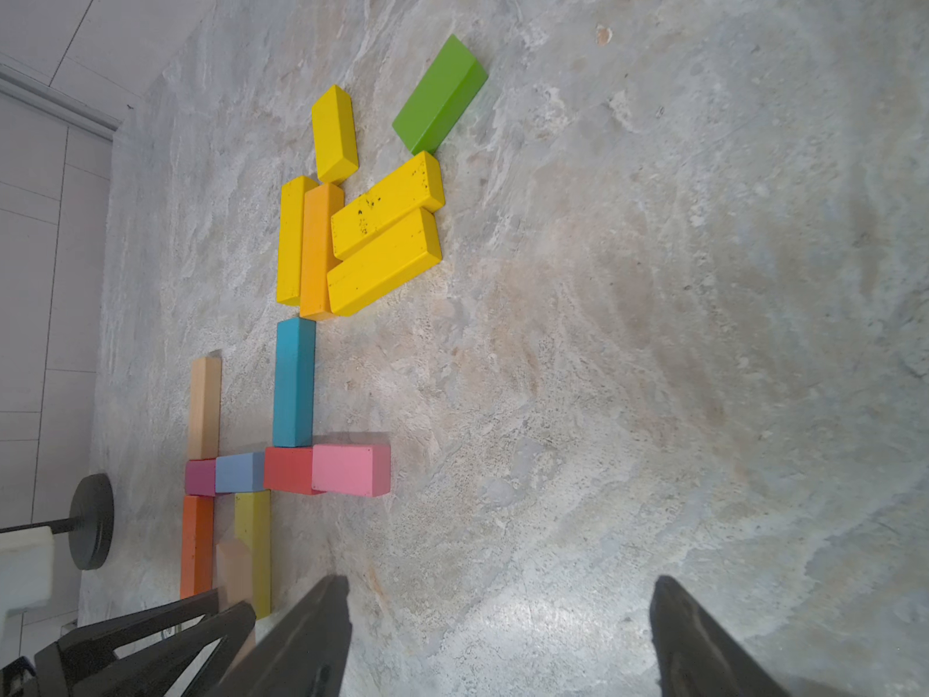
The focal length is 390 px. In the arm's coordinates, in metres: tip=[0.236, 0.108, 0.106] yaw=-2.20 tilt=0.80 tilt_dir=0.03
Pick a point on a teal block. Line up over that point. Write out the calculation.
Teal block: pixel (292, 412)
Where the gripper would land: (611, 517)
Error right in the image ≈ -0.226 m
Error up in the image ≈ 0.047 m
Image right, in the arm's axes = (cos(yaw), sin(yaw)) = (cos(-2.20), sin(-2.20)) = (-0.589, -0.808)
Image up, in the arm's axes = (-sin(yaw), cos(yaw)) = (0.808, -0.589)
Move = error right × image right + error up × image up = -0.226 × (-0.589, -0.808) + 0.047 × (0.808, -0.589) = (0.171, 0.155) m
Target = tip + move = (0.236, 0.108) + (0.171, 0.155) = (0.407, 0.263) m
Length of the move = √(0.171² + 0.155²) = 0.231 m
Lined up before moving (within 0.02 m)? 0.231 ≥ 0.02, so no
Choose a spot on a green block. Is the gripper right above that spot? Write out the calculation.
Green block: pixel (451, 83)
Where the gripper would land: (611, 517)
Error right in the image ≈ -0.078 m
Error up in the image ≈ 0.223 m
Image right, in the arm's axes = (cos(yaw), sin(yaw)) = (cos(-2.20), sin(-2.20)) = (-0.589, -0.808)
Image up, in the arm's axes = (-sin(yaw), cos(yaw)) = (0.808, -0.589)
Move = error right × image right + error up × image up = -0.078 × (-0.589, -0.808) + 0.223 × (0.808, -0.589) = (0.226, -0.068) m
Target = tip + move = (0.236, 0.108) + (0.226, -0.068) = (0.462, 0.040) m
Length of the move = √(0.226² + (-0.068)²) = 0.236 m
Lined up (within 0.02 m)? 0.236 ≥ 0.02, so no
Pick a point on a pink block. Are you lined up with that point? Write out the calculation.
Pink block: pixel (350, 468)
Where the gripper would land: (611, 517)
Error right in the image ≈ -0.159 m
Error up in the image ≈ 0.013 m
Image right, in the arm's axes = (cos(yaw), sin(yaw)) = (cos(-2.20), sin(-2.20)) = (-0.589, -0.808)
Image up, in the arm's axes = (-sin(yaw), cos(yaw)) = (0.808, -0.589)
Move = error right × image right + error up × image up = -0.159 × (-0.589, -0.808) + 0.013 × (0.808, -0.589) = (0.104, 0.121) m
Target = tip + move = (0.236, 0.108) + (0.104, 0.121) = (0.340, 0.229) m
Length of the move = √(0.104² + 0.121²) = 0.160 m
Lined up (within 0.02 m)? 0.160 ≥ 0.02, so no
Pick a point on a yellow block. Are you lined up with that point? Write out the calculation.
Yellow block: pixel (409, 190)
Where the gripper would land: (611, 517)
Error right in the image ≈ -0.112 m
Error up in the image ≈ 0.172 m
Image right, in the arm's axes = (cos(yaw), sin(yaw)) = (cos(-2.20), sin(-2.20)) = (-0.589, -0.808)
Image up, in the arm's axes = (-sin(yaw), cos(yaw)) = (0.808, -0.589)
Move = error right × image right + error up × image up = -0.112 × (-0.589, -0.808) + 0.172 × (0.808, -0.589) = (0.205, -0.011) m
Target = tip + move = (0.236, 0.108) + (0.205, -0.011) = (0.441, 0.097) m
Length of the move = √(0.205² + (-0.011)²) = 0.205 m
Lined up (within 0.02 m)? 0.205 ≥ 0.02, so no
